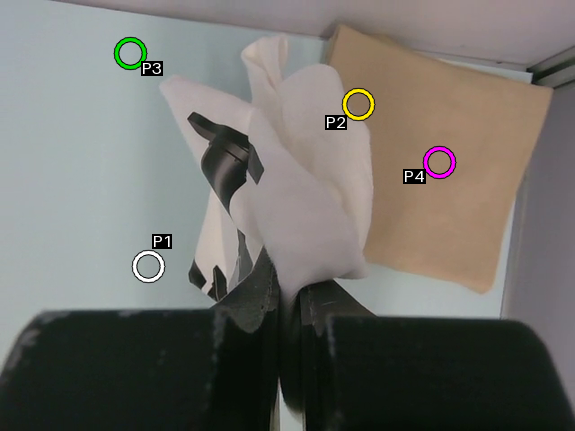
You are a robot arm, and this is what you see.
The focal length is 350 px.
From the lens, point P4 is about 38.5 cm away.
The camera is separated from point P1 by 37.6 cm.
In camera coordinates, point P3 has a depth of 37.2 cm.
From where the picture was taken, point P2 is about 37.4 cm away.
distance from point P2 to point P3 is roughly 25.4 cm
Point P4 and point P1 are 34.2 cm apart.
